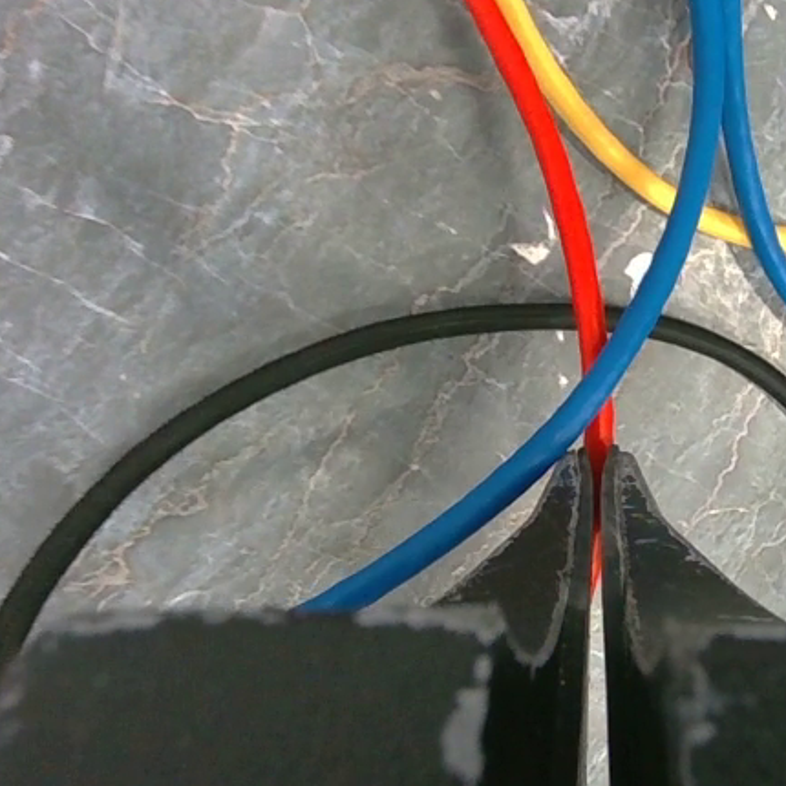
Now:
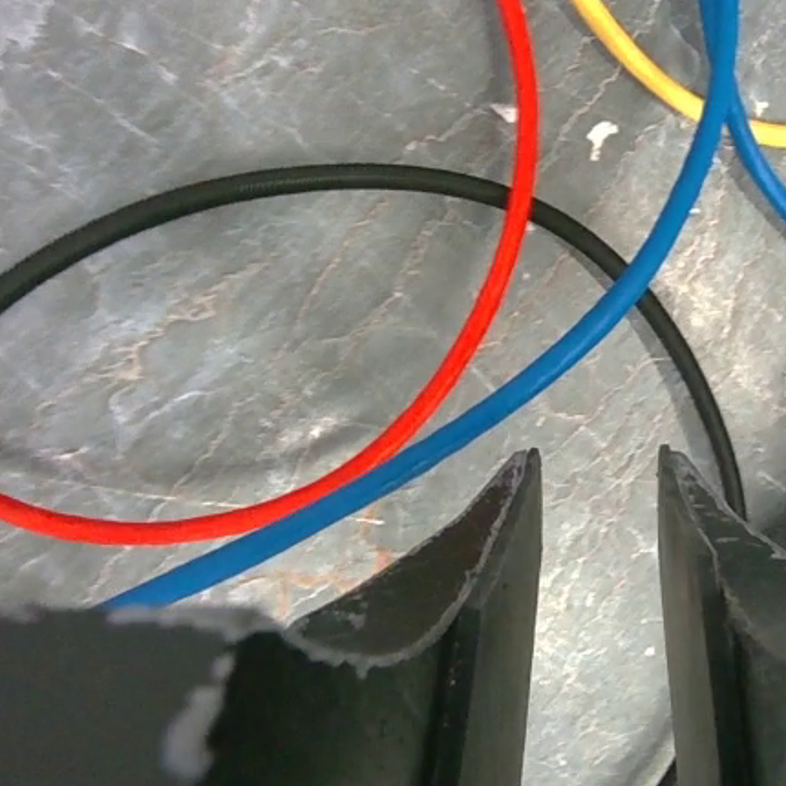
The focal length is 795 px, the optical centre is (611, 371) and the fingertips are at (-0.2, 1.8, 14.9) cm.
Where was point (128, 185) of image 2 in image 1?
[99, 372]
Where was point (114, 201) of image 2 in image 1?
[83, 392]
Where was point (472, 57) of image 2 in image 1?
[487, 193]
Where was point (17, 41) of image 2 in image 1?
out of view
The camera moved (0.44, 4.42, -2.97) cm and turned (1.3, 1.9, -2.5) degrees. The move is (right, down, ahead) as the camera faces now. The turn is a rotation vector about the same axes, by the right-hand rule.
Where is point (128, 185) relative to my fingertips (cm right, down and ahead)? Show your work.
In image 1: (99, 372)
Lens distortion: small
Corrected for the turn = (99, 372) rotated by (-1.3, -1.9, 2.5) degrees = (61, 367)
Disparity in y = 367 - 185 = 182 px
Pixels from centre = 367 - 371 = -4 px
Depth = (focal length * move down - pixels from centre * move ahead) / disparity = (795 * 4.42 - (-4) * (-2.97)) / 182 = (3513.9 - 11.88) / 182 = 3502.02 / 182 = 19.2 cm
Right of the camera = (x - centre x) * depth / focal length = (128 - 611) * 19.2 / 795 = -11.7 cm
Down from the camera = (y - centre y) * depth / focal length = (185 - 371) * 19.2 / 795 = -4.5 cm
From the fingertips = (right, down, depth) - fingertips = (-11.7, -4.5, 19.2) - (-0.2, 1.8, 14.9) = (-11.5, -6.3, 4.3) cm
Is that point where the fingertips would close? no
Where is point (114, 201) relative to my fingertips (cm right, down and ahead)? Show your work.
In image 1: (83, 392)
Lens distortion: small
Corrected for the turn = (83, 392) rotated by (-1.3, -1.9, 2.5) degrees = (43, 387)
Disparity in y = 387 - 201 = 186 px
Pixels from centre = 387 - 371 = 16 px
Depth = (focal length * move down - pixels from centre * move ahead) / disparity = (795 * 4.42 - 16 * (-2.97)) / 186 = (3513.9 - (-47.52)) / 186 = 3561.42 / 186 = 19.1 cm
Right of the camera: about -12.1 cm
Down from the camera: about -4.1 cm
From the fingertips = (right, down, depth) - fingertips = (-12.1, -4.1, 19.1) - (-0.2, 1.8, 14.9) = (-11.9, -5.9, 4.2) cm
Is that point where the fingertips would close? no
